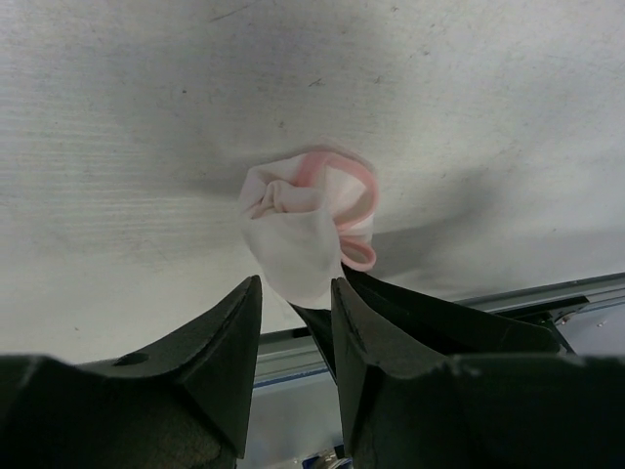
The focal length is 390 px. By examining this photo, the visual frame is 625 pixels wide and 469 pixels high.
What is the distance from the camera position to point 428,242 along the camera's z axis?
25.3 centimetres

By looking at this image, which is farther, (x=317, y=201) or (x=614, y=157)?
(x=614, y=157)

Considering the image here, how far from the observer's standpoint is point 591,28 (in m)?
0.157

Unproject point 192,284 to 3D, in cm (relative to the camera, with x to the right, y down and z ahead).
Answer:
(-6.4, 2.5, 20.7)

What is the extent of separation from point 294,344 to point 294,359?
3.0cm

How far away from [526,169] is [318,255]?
0.140 metres

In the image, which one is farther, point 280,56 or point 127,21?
point 280,56

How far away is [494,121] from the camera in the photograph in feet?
0.598

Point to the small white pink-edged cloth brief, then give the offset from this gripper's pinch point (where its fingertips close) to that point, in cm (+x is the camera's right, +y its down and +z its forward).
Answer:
[294,233], offset (-0.2, -2.0, 1.6)

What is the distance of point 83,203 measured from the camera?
0.478ft

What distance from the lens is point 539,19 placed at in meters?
0.146

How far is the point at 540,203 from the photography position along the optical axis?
0.259m

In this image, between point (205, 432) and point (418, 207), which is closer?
point (205, 432)

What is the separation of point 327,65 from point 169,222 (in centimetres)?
9.2

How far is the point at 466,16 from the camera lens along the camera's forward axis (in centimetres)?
13.5

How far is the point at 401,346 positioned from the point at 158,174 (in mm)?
112

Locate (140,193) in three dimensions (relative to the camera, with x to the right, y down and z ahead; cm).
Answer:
(-6.7, -1.8, 15.1)

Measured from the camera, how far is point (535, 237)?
0.986ft
